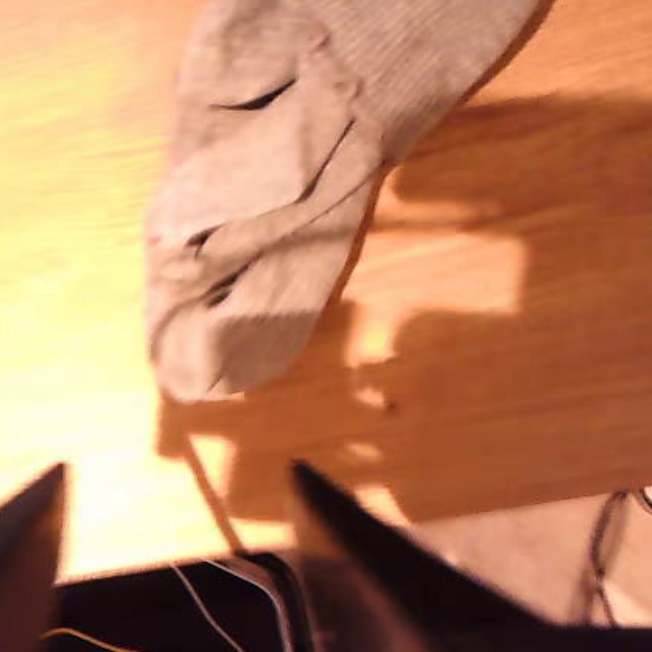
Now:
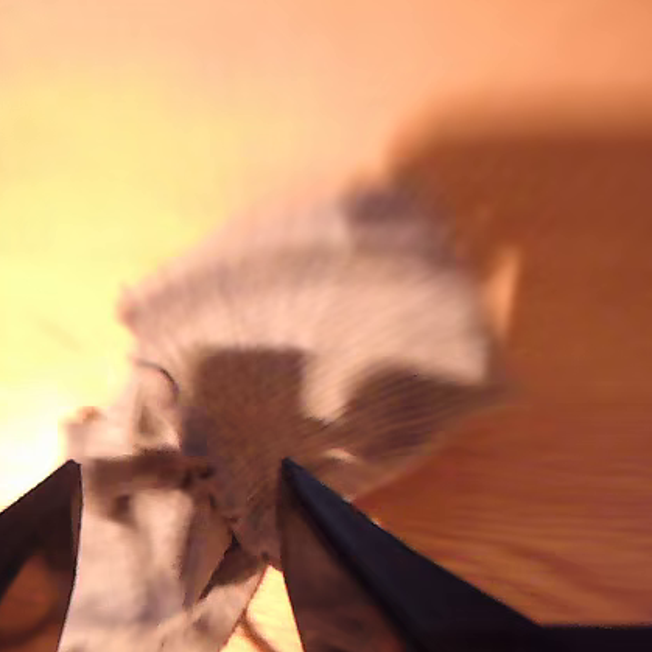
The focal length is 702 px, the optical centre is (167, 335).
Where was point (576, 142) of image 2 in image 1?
out of view
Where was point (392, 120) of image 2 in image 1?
out of view
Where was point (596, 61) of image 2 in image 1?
out of view
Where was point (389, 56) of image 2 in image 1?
out of view
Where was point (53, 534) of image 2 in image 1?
on the gripper
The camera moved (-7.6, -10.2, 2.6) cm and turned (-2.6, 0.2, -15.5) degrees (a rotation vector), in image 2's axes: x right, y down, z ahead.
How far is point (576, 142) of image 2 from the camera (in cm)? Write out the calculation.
In image 1: out of view, so can't triangulate
Depth by eye ≈ 19.2 cm
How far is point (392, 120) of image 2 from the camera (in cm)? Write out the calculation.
In image 1: out of view, so can't triangulate
Depth by eye ≈ 19.9 cm
